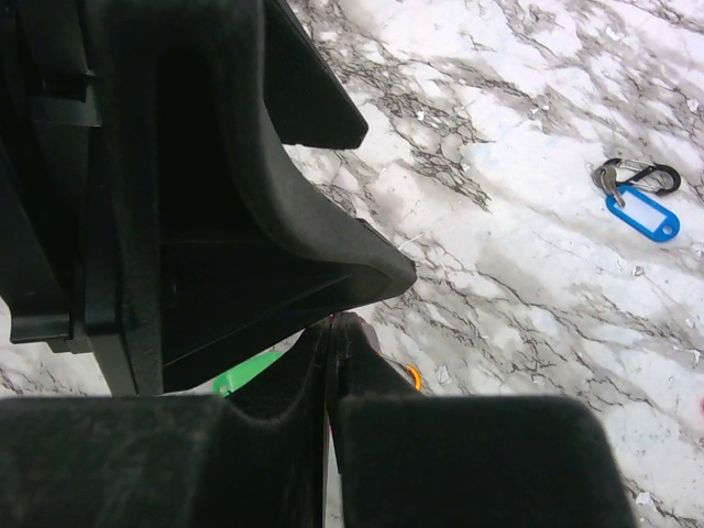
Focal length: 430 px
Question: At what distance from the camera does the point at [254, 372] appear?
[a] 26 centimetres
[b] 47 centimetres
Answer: [a]

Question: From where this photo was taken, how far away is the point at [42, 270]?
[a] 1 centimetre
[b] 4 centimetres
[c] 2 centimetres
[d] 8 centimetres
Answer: [d]

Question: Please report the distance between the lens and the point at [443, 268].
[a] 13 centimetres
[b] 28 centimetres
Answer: [b]

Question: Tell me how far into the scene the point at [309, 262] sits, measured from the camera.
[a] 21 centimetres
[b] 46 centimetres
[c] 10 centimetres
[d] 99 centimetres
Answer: [c]

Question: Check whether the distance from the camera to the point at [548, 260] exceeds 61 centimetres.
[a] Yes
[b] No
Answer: [b]

